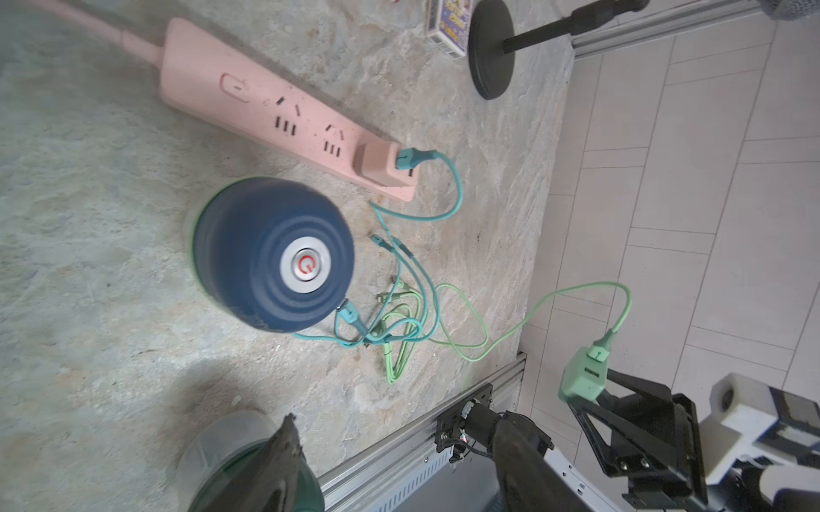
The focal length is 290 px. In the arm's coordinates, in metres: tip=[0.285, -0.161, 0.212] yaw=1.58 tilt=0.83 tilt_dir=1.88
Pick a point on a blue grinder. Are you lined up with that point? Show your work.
Blue grinder: at (272, 254)
Going straight down, the gripper lands at: (218, 291)
Gap right in the image ≈ -0.001 m
Gap up in the image ≈ 0.044 m
Image right, in the arm's axes = (cos(yaw), sin(yaw)) = (cos(1.58), sin(1.58)) = (-0.009, 1.000)
Image up, in the arm's axes = (-sin(yaw), cos(yaw)) = (-1.000, -0.009)
Move = gap right × image right + gap up × image up = -0.001 × (-0.009, 1.000) + 0.044 × (-1.000, -0.009) = (-0.044, -0.001) m
Target = tip + move = (0.285, -0.161) + (-0.044, -0.001) = (0.241, -0.162) m
Distance to move = √((-0.044)² + (-0.001)²) = 0.044 m
Lined up (within 0.02 m)? 0.044 ≥ 0.02, so no
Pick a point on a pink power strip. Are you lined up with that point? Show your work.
Pink power strip: at (248, 101)
Going straight down, the gripper lands at: (218, 291)
Gap right in the image ≈ 0.027 m
Gap up in the image ≈ 0.129 m
Image right, in the arm's axes = (cos(yaw), sin(yaw)) = (cos(1.58), sin(1.58)) = (-0.009, 1.000)
Image up, in the arm's axes = (-sin(yaw), cos(yaw)) = (-1.000, -0.009)
Move = gap right × image right + gap up × image up = 0.027 × (-0.009, 1.000) + 0.129 × (-1.000, -0.009) = (-0.129, 0.026) m
Target = tip + move = (0.285, -0.161) + (-0.129, 0.026) = (0.156, -0.135) m
Distance to move = √((-0.129)² + 0.026²) = 0.132 m
Lined up (within 0.02 m)? 0.132 ≥ 0.02, so no
